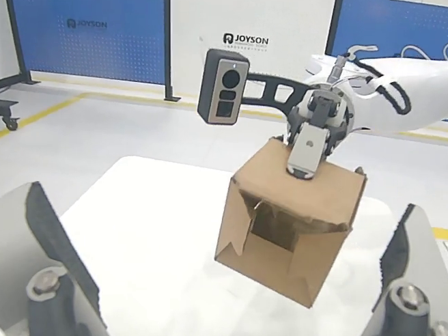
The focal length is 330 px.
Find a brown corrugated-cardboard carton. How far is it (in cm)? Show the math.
Location: (283, 232)
Endpoints: (229, 187), (341, 244)
Span in pixels = sqrt((341 - 229)^2 + (244 - 187)^2) = 126 px
Real span ≈ 8.0 cm
Depth = focal length * real span / span in pixels = 330 * 8.0 / 126 = 21.0 cm
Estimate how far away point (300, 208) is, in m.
0.201
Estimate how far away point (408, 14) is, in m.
2.577
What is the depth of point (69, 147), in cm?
213.3
